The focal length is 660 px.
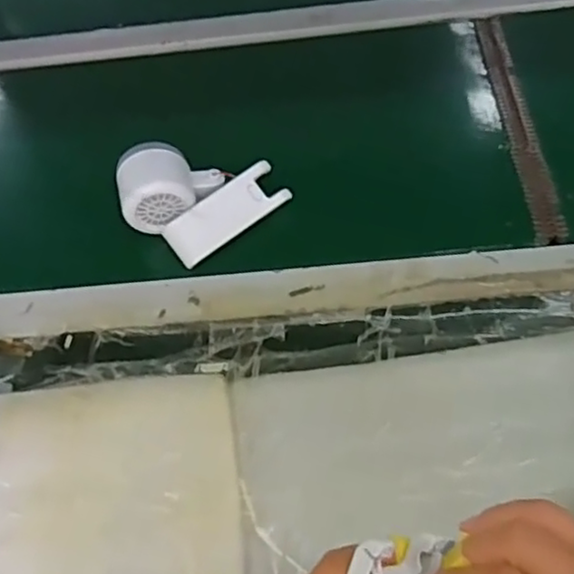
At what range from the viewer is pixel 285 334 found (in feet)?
1.577

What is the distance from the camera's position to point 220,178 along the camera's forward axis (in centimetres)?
54.6

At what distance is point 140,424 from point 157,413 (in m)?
0.013

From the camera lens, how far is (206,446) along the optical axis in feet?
1.419

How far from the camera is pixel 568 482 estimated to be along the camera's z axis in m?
0.394

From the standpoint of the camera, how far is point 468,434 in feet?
1.391

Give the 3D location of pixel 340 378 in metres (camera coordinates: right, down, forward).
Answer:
(0.036, 0.061, 0.446)

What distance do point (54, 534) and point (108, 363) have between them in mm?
121

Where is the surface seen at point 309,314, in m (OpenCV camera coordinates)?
(0.017, 0.020, 0.486)

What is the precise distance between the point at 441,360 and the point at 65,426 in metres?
0.254

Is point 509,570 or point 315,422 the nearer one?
point 509,570

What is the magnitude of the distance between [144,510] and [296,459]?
9.6 centimetres

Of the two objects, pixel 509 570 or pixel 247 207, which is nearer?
pixel 509 570

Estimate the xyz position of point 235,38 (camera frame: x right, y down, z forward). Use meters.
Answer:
(-0.056, -0.269, 0.701)

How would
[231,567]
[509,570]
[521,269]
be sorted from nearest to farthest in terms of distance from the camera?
[509,570], [231,567], [521,269]

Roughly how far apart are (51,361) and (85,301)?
0.052m

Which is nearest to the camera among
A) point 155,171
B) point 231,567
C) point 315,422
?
point 231,567

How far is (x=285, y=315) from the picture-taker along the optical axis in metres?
0.489

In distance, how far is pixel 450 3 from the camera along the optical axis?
2.242ft

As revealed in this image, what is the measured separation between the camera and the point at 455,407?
17.07 inches

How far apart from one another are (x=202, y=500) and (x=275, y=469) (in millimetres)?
47

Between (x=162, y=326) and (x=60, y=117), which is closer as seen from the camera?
(x=162, y=326)

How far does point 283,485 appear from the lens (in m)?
0.416
